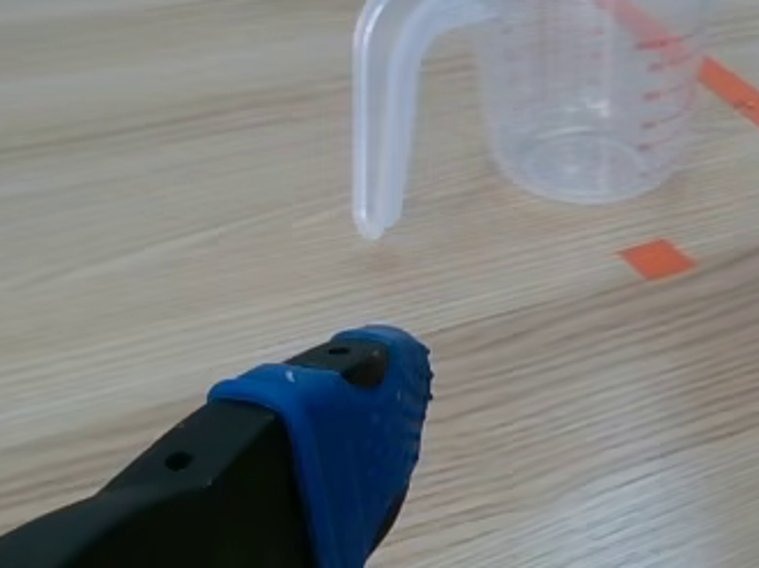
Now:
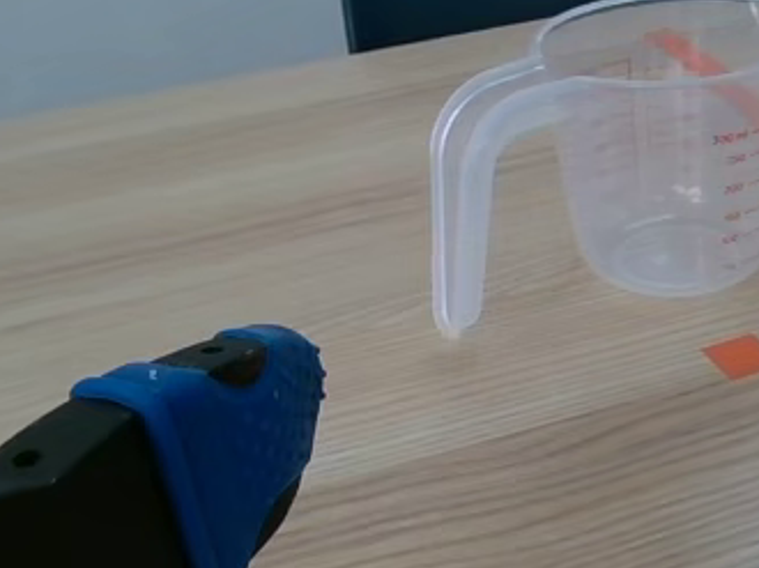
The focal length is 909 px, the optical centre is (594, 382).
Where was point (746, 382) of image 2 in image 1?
[662, 283]
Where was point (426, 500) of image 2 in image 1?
hidden
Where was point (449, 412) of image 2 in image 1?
[375, 310]
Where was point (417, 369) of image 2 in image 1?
[337, 269]
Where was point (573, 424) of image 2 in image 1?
[501, 321]
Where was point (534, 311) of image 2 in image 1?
[450, 216]
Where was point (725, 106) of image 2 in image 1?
[649, 14]
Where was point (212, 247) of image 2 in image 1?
[95, 147]
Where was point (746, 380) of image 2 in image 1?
[662, 281]
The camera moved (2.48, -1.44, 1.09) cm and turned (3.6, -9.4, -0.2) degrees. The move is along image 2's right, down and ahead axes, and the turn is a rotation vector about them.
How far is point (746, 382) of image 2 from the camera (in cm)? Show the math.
Match in image 1: (662, 283)
Lens distortion: small
Without the rotation = (662, 283) rotated by (-3.6, 9.4, 0.2) degrees = (815, 339)
Parallax in x = 815 - 746 = 69 px
Pixels from centre = 815 - 594 = 221 px
Depth = (focal length * move right - pixels from centre * move ahead) / parallax = (909 * 2.48 - 221 * 1.09) / 69 = (2254.32 - 240.89) / 69 = 2013.43 / 69 = 29.2 cm
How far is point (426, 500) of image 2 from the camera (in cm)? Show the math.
Match in image 1: hidden, so can't triangulate
Depth by eye: about 26.3 cm
